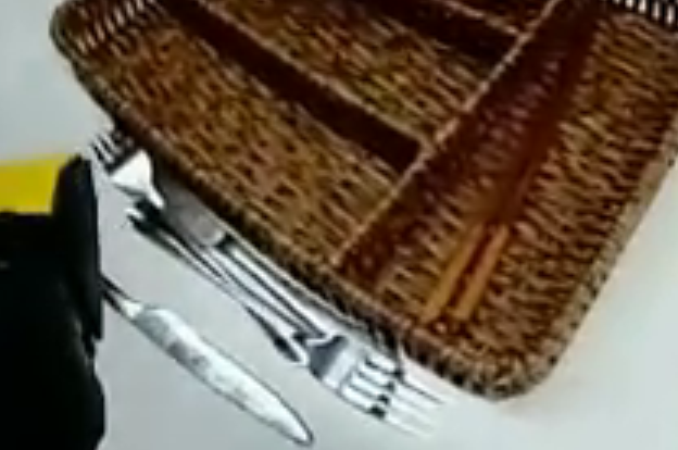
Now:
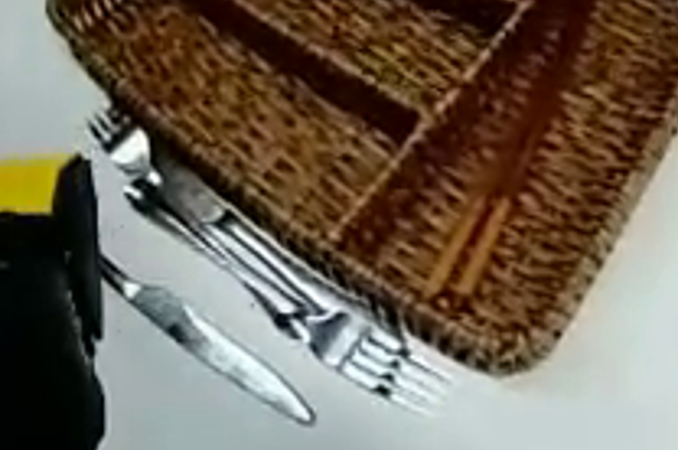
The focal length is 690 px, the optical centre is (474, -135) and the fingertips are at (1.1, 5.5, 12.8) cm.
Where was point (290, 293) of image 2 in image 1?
[290, 316]
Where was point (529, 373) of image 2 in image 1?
[525, 397]
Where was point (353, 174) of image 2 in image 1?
[354, 200]
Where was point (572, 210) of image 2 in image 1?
[567, 238]
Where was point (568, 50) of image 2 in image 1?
[567, 81]
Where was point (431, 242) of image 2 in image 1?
[430, 268]
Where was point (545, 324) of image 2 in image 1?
[541, 350]
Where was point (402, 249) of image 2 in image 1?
[400, 274]
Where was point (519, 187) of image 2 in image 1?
[517, 216]
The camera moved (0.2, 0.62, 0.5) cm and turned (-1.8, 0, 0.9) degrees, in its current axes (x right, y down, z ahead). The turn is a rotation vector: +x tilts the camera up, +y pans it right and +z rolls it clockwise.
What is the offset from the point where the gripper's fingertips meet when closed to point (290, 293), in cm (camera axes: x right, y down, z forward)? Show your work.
Same point in image 1: (290, 316)
Lens distortion: too large to triangulate
Estimated depth ≈ 27.7 cm
Right of the camera ≈ -8.9 cm
Down from the camera ≈ 20.6 cm
From the fingertips = (right, down, depth) - fingertips = (-8.9, 20.6, 27.7) - (1.1, 5.5, 12.8) = (-10.0, 15.1, 14.9) cm
Between the fingers? no
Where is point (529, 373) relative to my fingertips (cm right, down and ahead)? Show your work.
Same point in image 1: (525, 397)
Lens distortion: too large to triangulate
Estimated depth ≈ 24.8 cm
Right of the camera ≈ 2.5 cm
Down from the camera ≈ 22.9 cm
From the fingertips = (right, down, depth) - fingertips = (2.5, 22.9, 24.8) - (1.1, 5.5, 12.8) = (1.4, 17.4, 12.0) cm
Between the fingers? no
